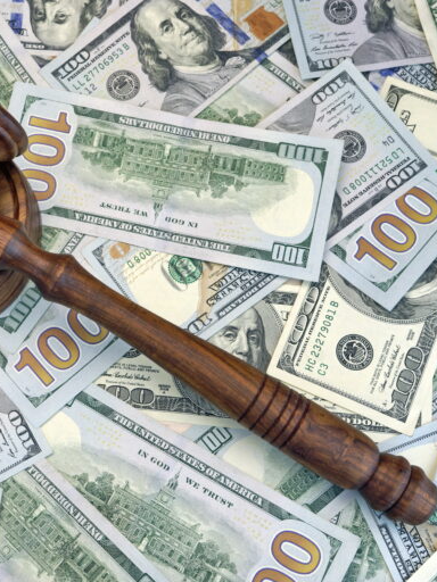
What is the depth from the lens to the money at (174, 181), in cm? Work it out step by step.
Edge pixels: (14, 159), (330, 216)
Physical size across the line of sight ≈ 14.7 cm
Size in the image = √((330 - 14)² + (216 - 159)²) = 321 px
Focal length ≈ 1090 px
Distance = focal length · physical size / size in the image = 1090 · 14.7 / 321 = 49.9 cm
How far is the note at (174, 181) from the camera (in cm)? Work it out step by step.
Edge pixels: (14, 160), (329, 219)
Physical size across the line of sight ≈ 14.7 cm
Size in the image = √((329 - 14)² + (219 - 160)²) = 320 px
Distance = focal length · physical size / size in the image = 1090 · 14.7 / 320 = 50.1 cm
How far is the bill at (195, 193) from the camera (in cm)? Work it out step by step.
Edge pixels: (14, 160), (329, 219)
Physical size across the line of sight ≈ 14.7 cm
Size in the image = √((329 - 14)² + (219 - 160)²) = 320 px
Distance = focal length · physical size / size in the image = 1090 · 14.7 / 320 = 50.1 cm
